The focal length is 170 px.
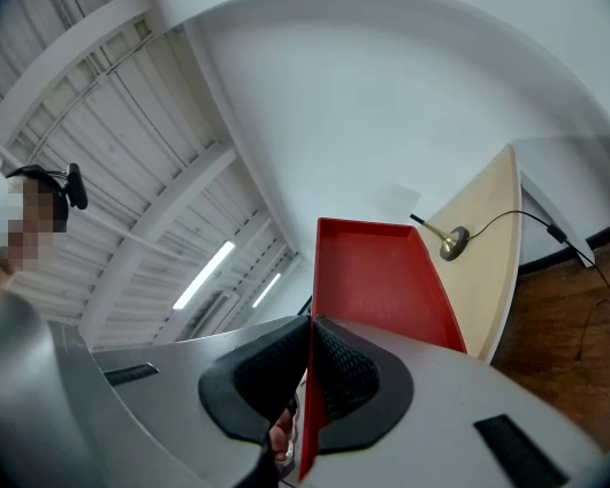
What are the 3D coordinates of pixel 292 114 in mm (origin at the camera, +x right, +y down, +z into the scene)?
(-92, -899, 1029)

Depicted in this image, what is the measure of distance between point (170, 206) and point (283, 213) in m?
1.993

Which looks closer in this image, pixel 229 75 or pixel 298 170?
pixel 229 75

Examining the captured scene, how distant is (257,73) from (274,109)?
297 mm

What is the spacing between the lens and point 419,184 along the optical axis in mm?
868

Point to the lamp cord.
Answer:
(512,213)

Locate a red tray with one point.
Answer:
(378, 272)

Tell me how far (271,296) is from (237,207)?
11.661ft

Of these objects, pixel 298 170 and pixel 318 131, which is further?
pixel 298 170

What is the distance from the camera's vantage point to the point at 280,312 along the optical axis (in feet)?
18.259

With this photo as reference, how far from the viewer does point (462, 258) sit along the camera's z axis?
0.445 metres

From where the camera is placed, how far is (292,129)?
1.165 m

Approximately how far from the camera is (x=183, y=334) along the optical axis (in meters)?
3.795

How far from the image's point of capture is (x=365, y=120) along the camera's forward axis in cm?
75.0

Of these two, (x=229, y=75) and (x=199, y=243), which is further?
(x=199, y=243)

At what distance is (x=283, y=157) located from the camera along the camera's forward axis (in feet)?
5.248

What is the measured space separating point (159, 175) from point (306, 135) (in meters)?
1.720

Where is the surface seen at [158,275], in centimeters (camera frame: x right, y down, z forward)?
(-233.5, 54.5, 233.3)

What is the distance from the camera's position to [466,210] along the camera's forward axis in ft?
1.799
